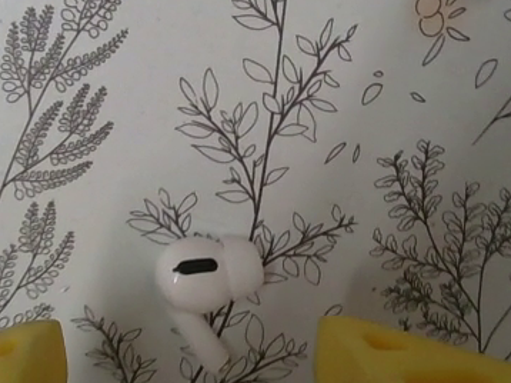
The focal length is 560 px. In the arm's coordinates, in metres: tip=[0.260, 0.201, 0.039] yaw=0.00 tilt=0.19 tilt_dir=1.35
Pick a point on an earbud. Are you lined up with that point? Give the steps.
Earbud: pixel (200, 275)
Where the gripper would land: (183, 272)
Offset right in the picture ≈ 0.004 m
Offset up in the picture ≈ 0.000 m
Picture right, in the arm's axes = (cos(yaw), sin(yaw)) = (cos(0.00), sin(0.00)) = (1.000, 0.000)
Picture up, in the arm's axes = (-sin(yaw), cos(yaw)) = (0.000, 1.000)
Move = offset right × picture right + offset up × picture up = 0.004 × (1.000, 0.000) + 0.000 × (0.000, 1.000) = (0.004, 0.000) m
Goal = tip + move = (0.260, 0.201) + (0.004, 0.000) = (0.264, 0.201) m
Length of the move = √(0.004² + 0.000²) = 0.004 m
Lined up (within 0.02 m)? 0.004 < 0.02, so yes
